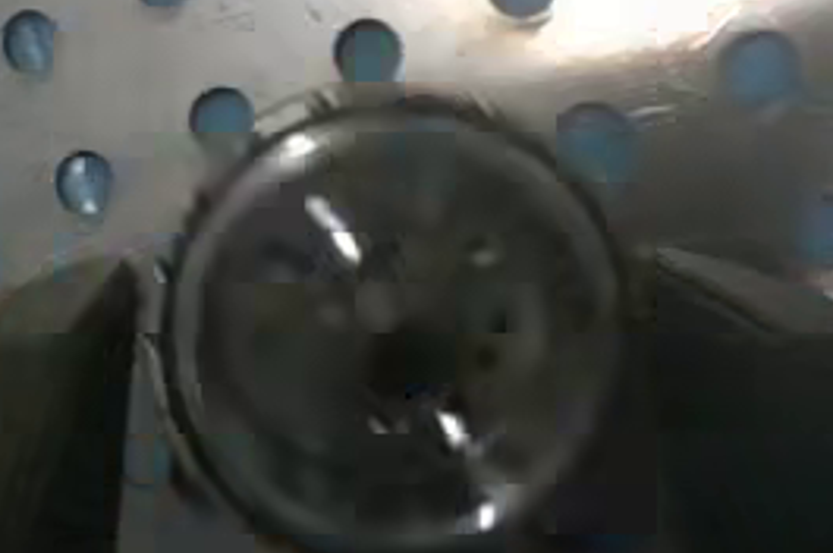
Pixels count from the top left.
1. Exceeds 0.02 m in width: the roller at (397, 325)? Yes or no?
yes
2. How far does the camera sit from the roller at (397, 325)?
around 0.099 m
